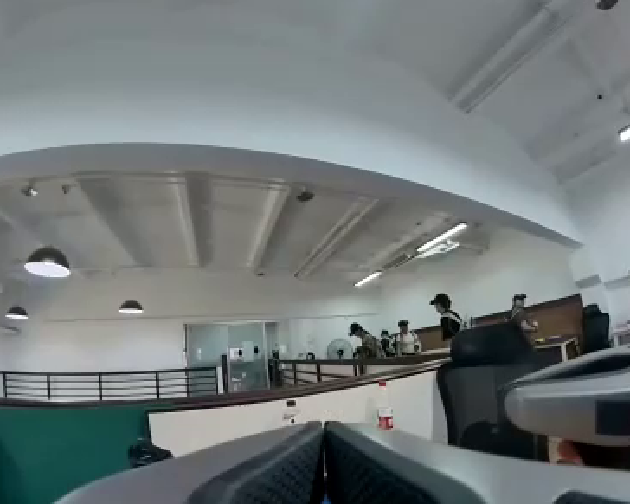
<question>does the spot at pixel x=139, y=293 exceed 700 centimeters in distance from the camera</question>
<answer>No</answer>
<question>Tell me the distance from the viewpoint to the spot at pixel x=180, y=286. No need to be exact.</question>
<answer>528 centimeters</answer>
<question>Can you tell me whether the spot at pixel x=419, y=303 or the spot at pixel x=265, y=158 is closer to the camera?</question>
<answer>The spot at pixel x=265, y=158</answer>
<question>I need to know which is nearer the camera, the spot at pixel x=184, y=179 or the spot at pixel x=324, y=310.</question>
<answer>The spot at pixel x=184, y=179</answer>
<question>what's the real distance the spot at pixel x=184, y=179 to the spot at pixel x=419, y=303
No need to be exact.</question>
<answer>481 centimeters</answer>
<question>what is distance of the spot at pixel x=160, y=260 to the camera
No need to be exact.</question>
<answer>510 centimeters</answer>
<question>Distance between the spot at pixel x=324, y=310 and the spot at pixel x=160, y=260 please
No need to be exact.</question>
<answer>368 centimeters</answer>
